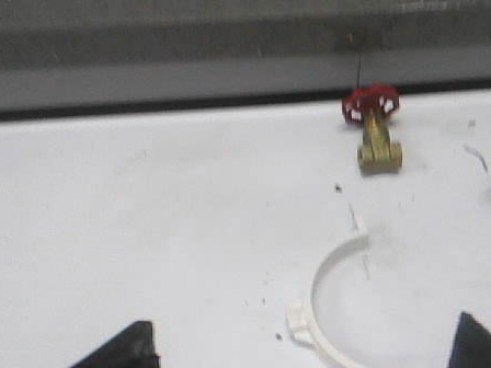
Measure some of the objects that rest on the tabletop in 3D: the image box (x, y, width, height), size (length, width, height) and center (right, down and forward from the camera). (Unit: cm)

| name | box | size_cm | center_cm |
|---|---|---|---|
| brass valve | [342, 84, 60, 89] | [9.1, 5.0, 4.3] | [11.0, -5.3, 46.0] |

